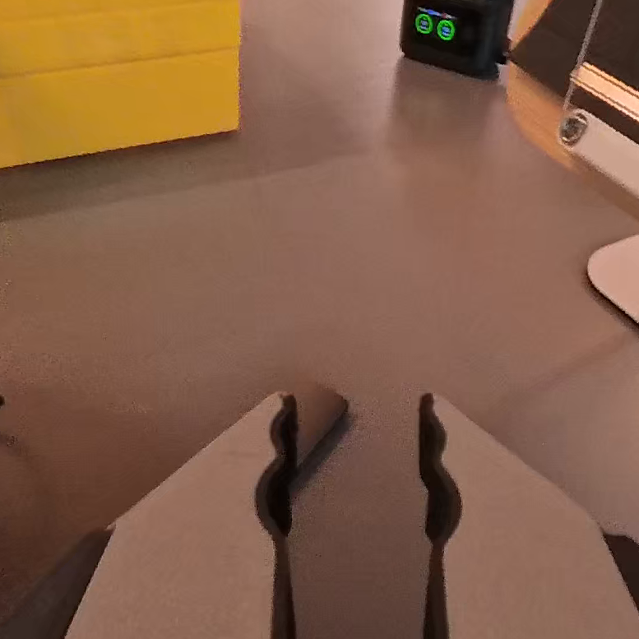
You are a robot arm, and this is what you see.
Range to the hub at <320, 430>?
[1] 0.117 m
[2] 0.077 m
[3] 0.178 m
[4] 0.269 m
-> 4
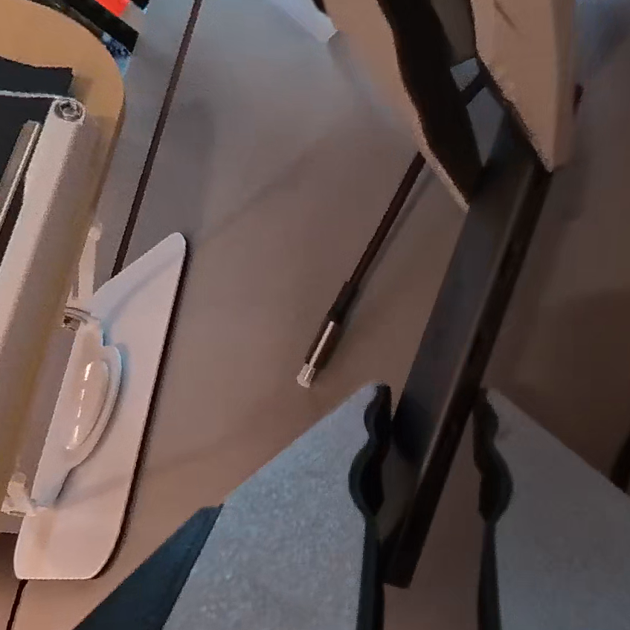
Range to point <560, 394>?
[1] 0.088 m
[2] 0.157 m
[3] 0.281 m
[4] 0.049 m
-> 2
